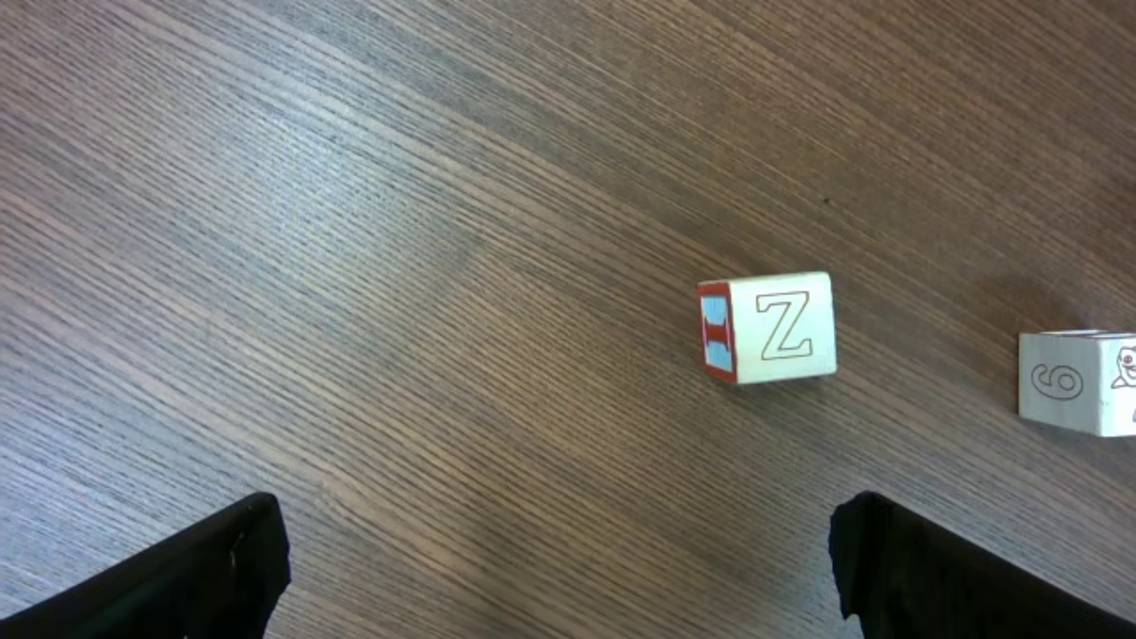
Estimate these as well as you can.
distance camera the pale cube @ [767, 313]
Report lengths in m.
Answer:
0.16 metres.
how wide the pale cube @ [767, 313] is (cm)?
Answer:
4 centimetres.
